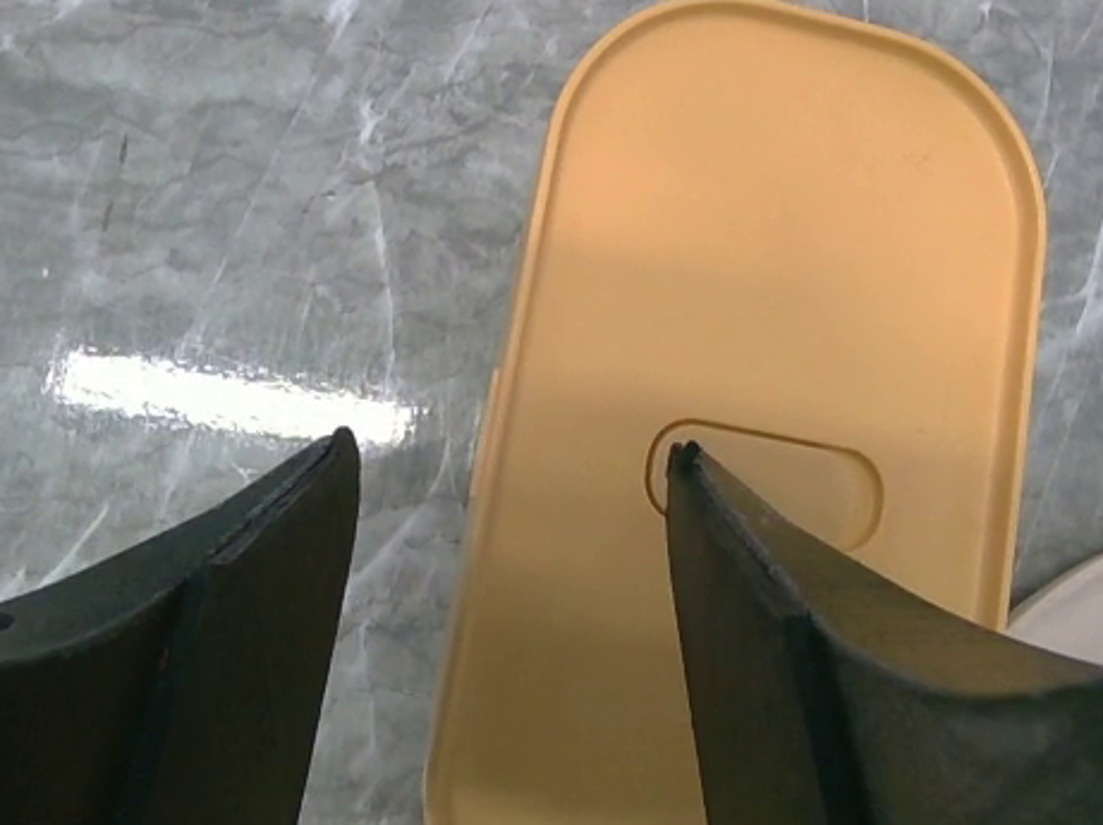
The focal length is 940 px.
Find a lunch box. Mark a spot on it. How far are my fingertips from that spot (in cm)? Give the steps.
Where the fingertips would meet: pixel (509, 461), depth ≈ 14.9 cm
Lunch box: pixel (790, 345), depth ≈ 17.9 cm
Ahead = object depth − fingertip depth = 17.9 − 14.9 = 3.0 cm
Right of the fingertips ≈ 5.2 cm
Down from the fingertips ≈ -1.9 cm
Total distance = √(ahead² + right² + down²) = √(3.0² + 5.2² + (-1.9)²) = 6.3 cm
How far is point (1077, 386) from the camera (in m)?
0.240
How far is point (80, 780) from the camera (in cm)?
6.5
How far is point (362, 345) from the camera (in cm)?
21.9
